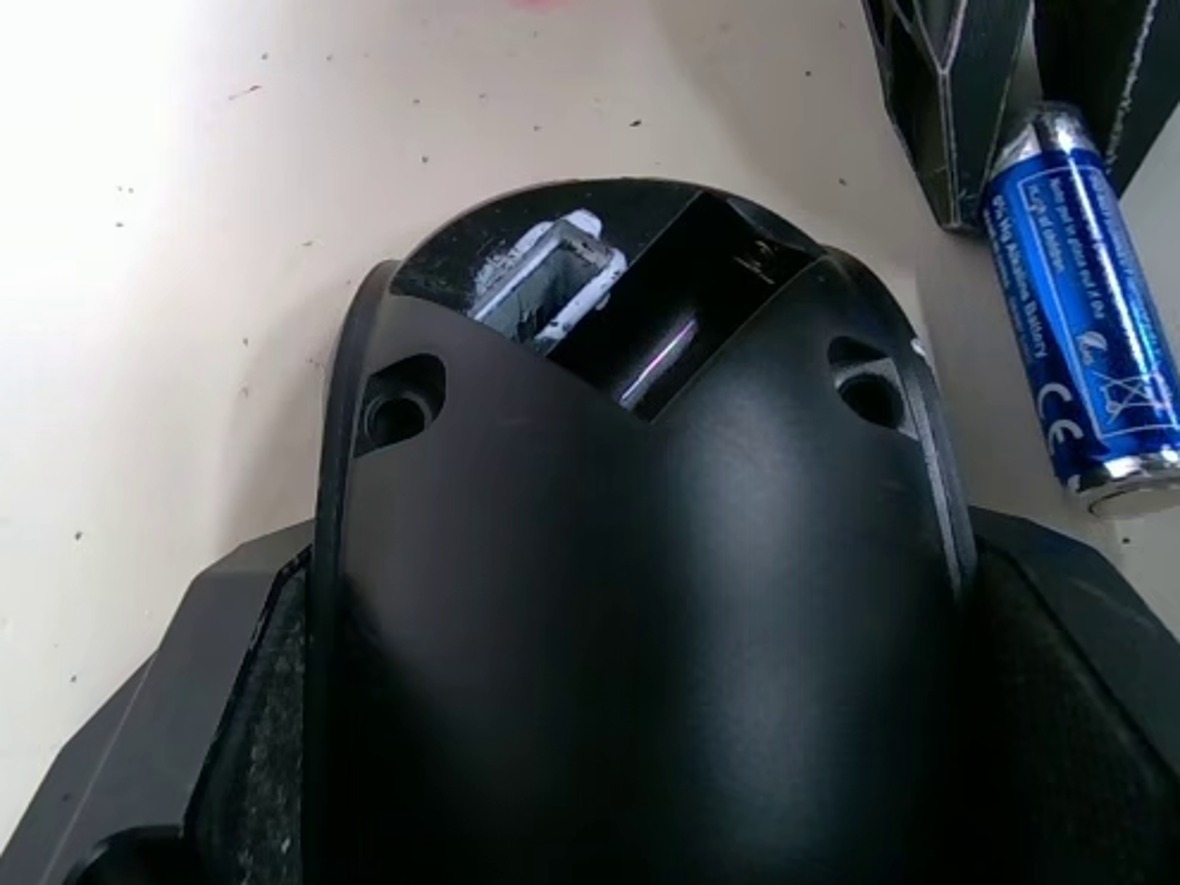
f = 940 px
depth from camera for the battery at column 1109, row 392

98 mm.

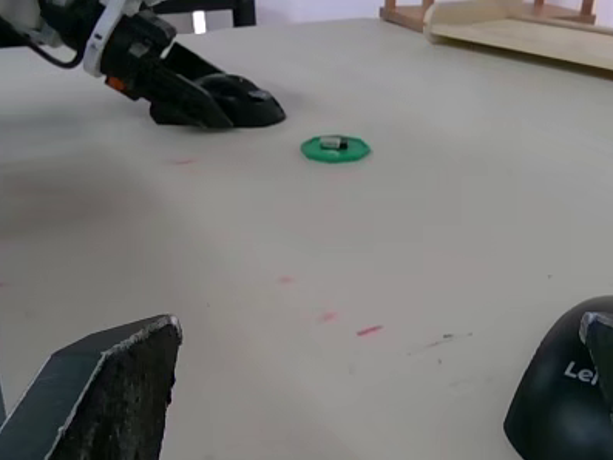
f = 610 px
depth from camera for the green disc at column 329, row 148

425 mm.

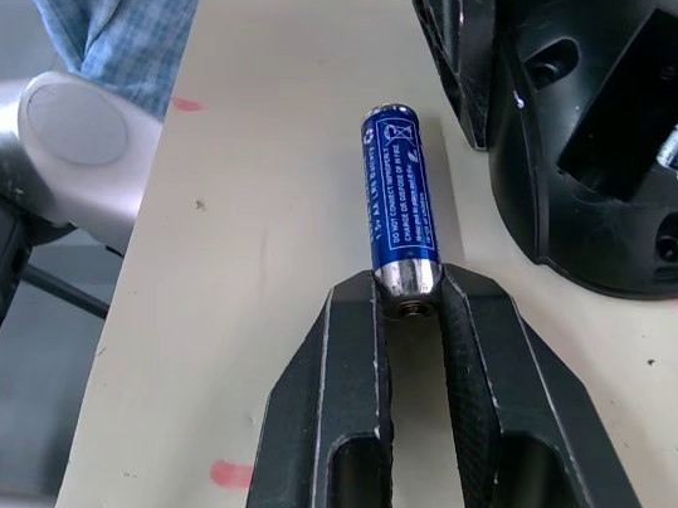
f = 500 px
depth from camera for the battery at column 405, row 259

94 mm.

